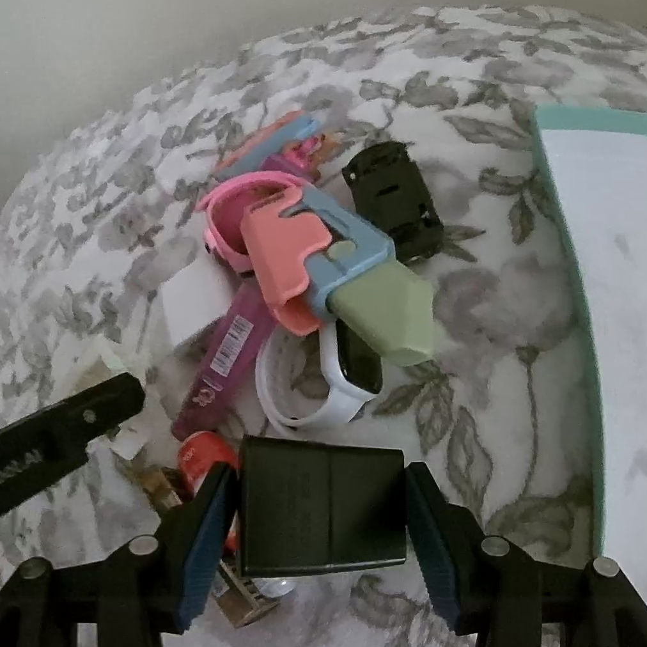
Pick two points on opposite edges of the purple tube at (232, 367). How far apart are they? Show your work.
True size ≈ 2.1 cm
Edge pixels: (206, 354), (248, 376)
Apparent size = √((248 − 206)² + (376 − 354)²) = 47 px
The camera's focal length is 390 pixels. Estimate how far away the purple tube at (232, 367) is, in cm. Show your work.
Distance = focal length × true size / apparent size = 390 × 2.1 / 47 = 17.4 cm
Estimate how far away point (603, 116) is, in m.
0.126
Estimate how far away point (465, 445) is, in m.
0.140
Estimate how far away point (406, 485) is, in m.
0.109
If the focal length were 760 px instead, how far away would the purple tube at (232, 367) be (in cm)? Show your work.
Distance = focal length × true size / apparent size = 760 × 2.1 / 47 = 34.0 cm
